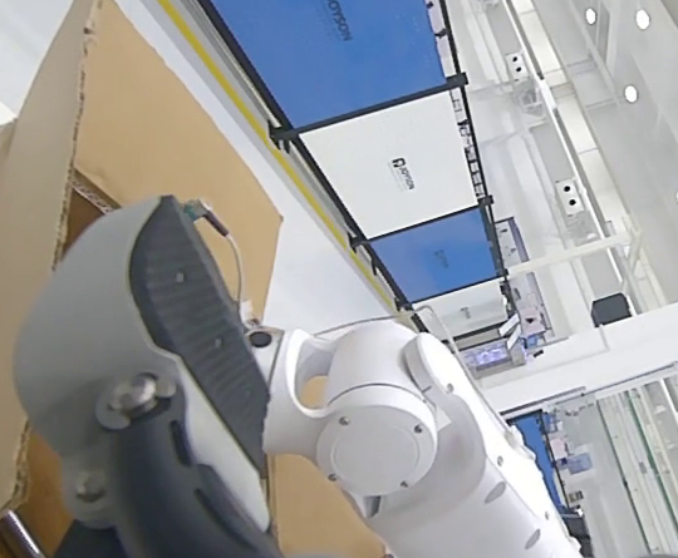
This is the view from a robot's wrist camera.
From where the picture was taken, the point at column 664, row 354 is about 16 ft away.
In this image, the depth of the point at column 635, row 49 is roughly 19 ft.
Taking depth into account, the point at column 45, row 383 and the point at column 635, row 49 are 23 ft apart.
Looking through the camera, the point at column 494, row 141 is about 20 ft away.
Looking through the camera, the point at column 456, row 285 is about 17 ft away.
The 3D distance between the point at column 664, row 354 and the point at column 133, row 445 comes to 18 ft.
